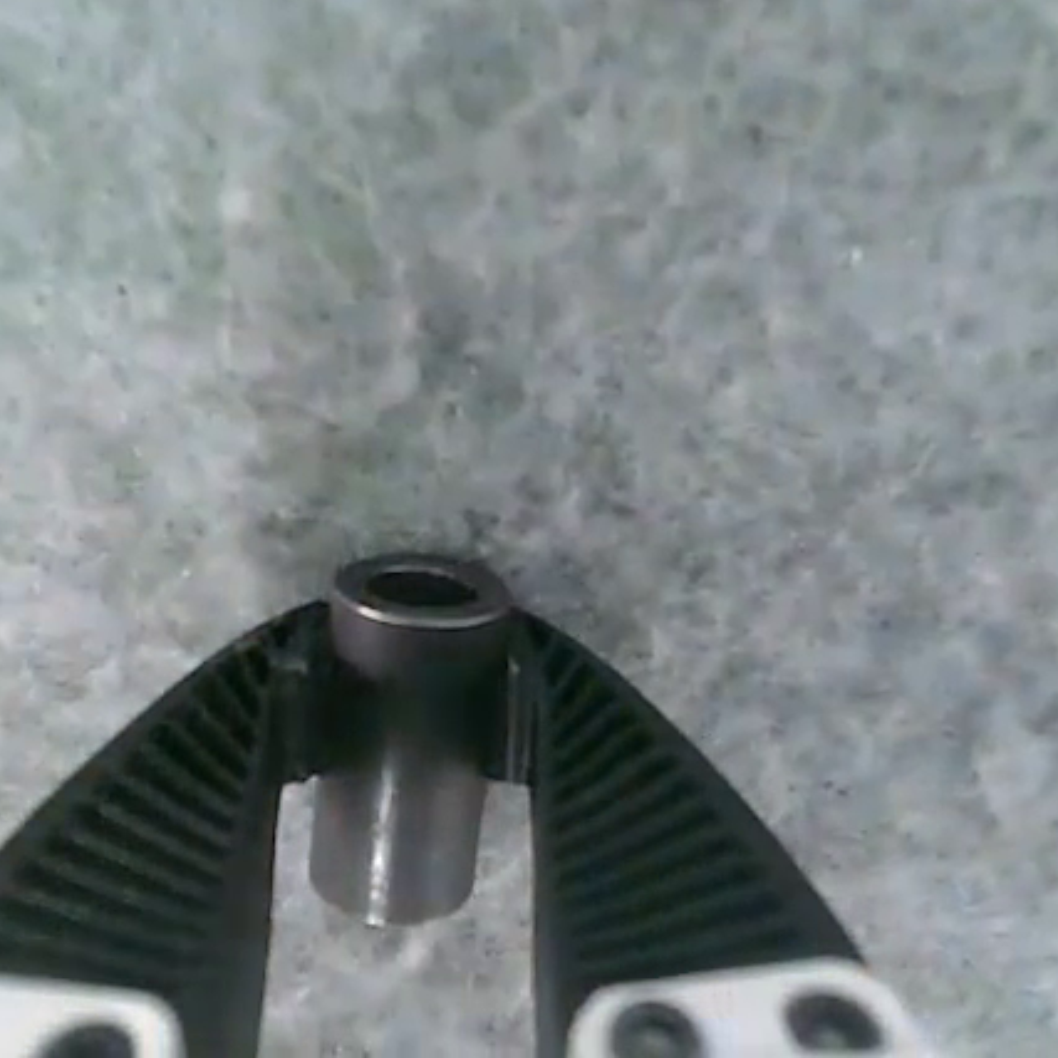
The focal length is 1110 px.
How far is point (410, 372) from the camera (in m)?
0.114
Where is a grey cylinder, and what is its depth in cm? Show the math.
Pixel: (419, 623)
Endpoints: (396, 922), (424, 557)
Apparent size = sqrt((424 - 396)**2 + (922 - 557)**2) = 366 px
True size ~ 3.7 cm
Distance = focal length * true size / apparent size = 1110 * 3.7 / 366 = 11.2 cm
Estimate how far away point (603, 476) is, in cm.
11.8
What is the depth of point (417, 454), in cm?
11.7
